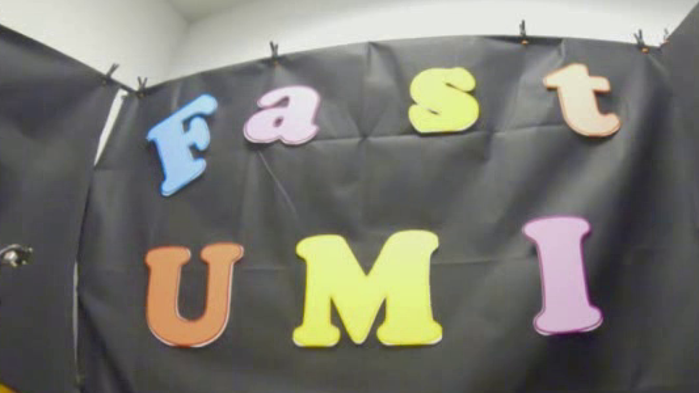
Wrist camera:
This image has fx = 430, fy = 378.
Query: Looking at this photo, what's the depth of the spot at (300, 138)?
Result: 116.7cm
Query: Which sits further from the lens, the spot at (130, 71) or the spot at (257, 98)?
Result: The spot at (130, 71)
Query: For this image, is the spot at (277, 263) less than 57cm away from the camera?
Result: No
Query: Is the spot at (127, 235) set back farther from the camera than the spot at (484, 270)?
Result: Yes
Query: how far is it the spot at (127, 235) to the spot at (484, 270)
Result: 101.7cm
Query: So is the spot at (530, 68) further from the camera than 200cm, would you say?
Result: No
